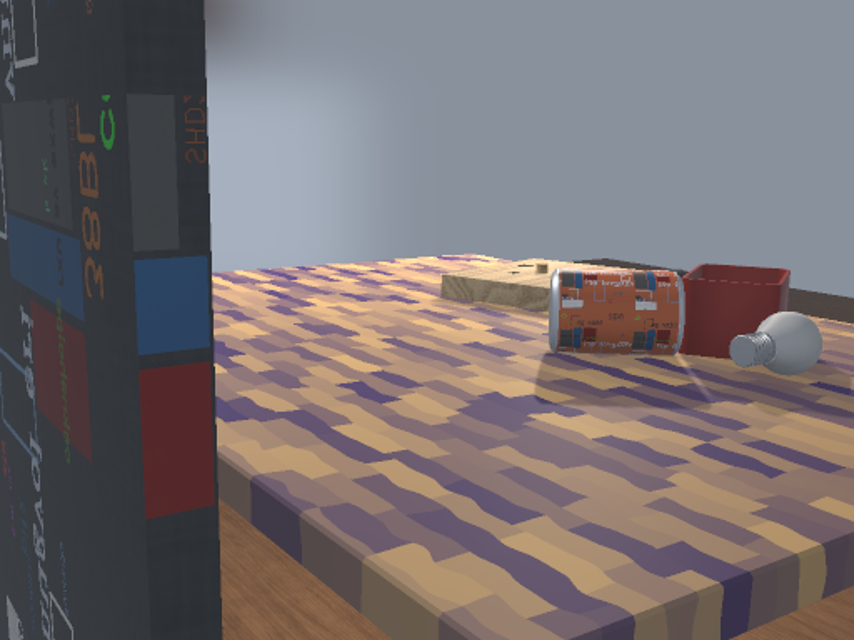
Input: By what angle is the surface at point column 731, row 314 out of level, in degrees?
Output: 90
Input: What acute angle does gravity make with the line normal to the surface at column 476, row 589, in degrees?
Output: 0
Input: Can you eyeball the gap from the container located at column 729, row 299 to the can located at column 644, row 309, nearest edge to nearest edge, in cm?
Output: 0.5
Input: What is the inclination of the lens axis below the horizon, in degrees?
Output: 11
